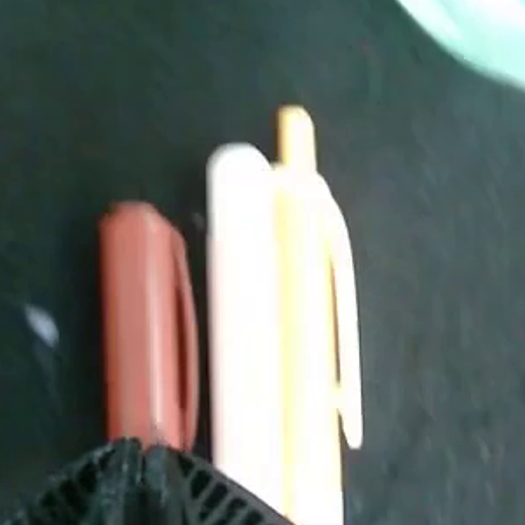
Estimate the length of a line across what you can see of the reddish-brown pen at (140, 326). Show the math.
Real size ≈ 1.7 cm
Edge pixels: (101, 327), (197, 325)
Size in the image = sqrt((197 - 101)^2 + (327 - 325)^2) = 96 px
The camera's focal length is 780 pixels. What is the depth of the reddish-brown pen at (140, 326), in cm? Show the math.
Distance from the camera = focal length * real size / size in the image = 780 * 1.7 / 96 = 13.8 cm
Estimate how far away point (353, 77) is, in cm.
16.3
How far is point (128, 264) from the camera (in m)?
0.135
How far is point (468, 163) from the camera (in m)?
0.172
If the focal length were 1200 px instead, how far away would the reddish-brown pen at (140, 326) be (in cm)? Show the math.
Distance from the camera = focal length * real size / size in the image = 1200 * 1.7 / 96 = 21.2 cm
